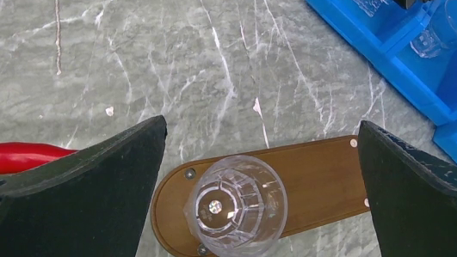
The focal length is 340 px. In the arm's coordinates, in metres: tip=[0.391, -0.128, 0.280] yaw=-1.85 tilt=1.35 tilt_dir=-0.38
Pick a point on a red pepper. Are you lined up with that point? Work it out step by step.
Red pepper: at (20, 157)
Where the gripper would land if lowered straight down: (174, 193)
Error right in the picture ~ -0.119 m
Error up in the picture ~ 0.003 m
Picture right, in the arm's axes = (cos(yaw), sin(yaw)) = (cos(-1.85), sin(-1.85)) = (-0.276, -0.961)
Picture up, in the arm's axes = (-sin(yaw), cos(yaw)) = (0.961, -0.276)
Move = error right * picture right + error up * picture up = -0.119 * (-0.276, -0.961) + 0.003 * (0.961, -0.276) = (0.036, 0.114) m
Goal = tip + move = (0.391, -0.128) + (0.036, 0.114) = (0.427, -0.014) m
Distance to move = sqrt(0.036**2 + 0.114**2) = 0.120 m
Lined up (within 0.02 m)? 0.120 >= 0.02, so no
